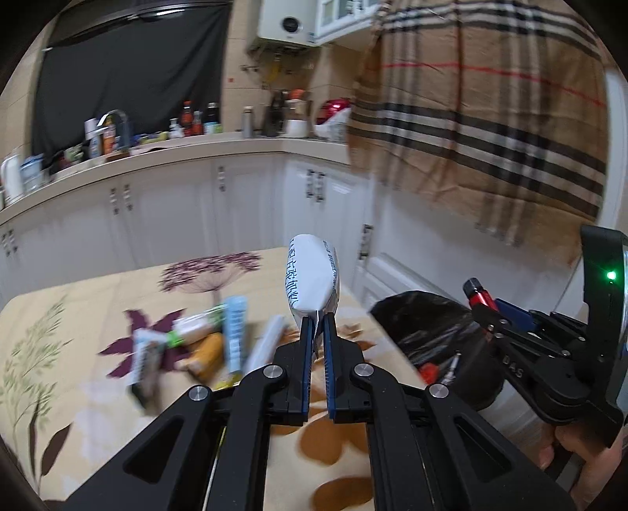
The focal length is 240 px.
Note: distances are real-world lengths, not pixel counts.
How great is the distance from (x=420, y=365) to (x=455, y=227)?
30.5 centimetres

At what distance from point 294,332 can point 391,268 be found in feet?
1.58

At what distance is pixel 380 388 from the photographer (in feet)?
0.23

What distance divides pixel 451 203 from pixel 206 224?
1.00 metres

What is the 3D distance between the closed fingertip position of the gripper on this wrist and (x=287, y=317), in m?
0.16

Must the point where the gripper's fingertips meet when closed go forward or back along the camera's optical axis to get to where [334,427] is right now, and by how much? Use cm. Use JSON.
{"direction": "forward", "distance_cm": 3.6}

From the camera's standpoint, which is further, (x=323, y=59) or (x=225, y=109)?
(x=225, y=109)

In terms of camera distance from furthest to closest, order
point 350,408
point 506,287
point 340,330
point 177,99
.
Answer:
point 177,99 → point 506,287 → point 340,330 → point 350,408

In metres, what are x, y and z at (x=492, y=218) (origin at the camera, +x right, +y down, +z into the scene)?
(0.318, -0.082, 0.347)

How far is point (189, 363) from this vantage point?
0.18 meters

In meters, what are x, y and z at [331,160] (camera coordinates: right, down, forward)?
(0.048, -0.344, 0.753)

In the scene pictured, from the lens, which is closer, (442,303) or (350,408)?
(350,408)

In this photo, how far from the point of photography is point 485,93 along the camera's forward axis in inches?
10.45

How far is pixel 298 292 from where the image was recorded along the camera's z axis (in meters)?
0.13

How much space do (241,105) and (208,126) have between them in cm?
26.1

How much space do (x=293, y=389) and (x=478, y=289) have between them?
0.20 m

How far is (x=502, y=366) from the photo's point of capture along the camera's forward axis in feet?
0.33

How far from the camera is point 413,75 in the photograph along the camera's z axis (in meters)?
0.38

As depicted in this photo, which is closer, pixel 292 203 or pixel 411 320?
pixel 411 320

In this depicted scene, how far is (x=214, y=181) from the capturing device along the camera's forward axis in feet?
3.14

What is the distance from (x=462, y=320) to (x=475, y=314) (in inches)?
11.31

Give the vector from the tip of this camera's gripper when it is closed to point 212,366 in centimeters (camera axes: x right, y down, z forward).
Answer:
(-9.9, 6.2, 6.6)

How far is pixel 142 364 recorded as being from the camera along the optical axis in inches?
6.26

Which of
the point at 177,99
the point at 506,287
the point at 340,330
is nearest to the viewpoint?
the point at 340,330

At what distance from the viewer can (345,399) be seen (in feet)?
0.23

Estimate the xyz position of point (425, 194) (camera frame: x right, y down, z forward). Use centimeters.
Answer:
(22.4, -14.4, 45.0)

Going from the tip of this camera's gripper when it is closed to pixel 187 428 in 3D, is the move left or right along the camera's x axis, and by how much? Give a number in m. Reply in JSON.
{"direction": "left", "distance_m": 0.036}
